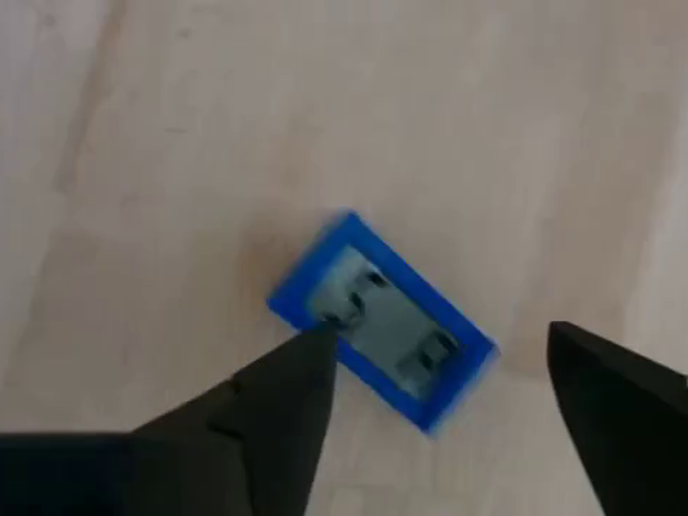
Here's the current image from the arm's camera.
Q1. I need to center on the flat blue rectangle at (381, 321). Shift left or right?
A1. Left

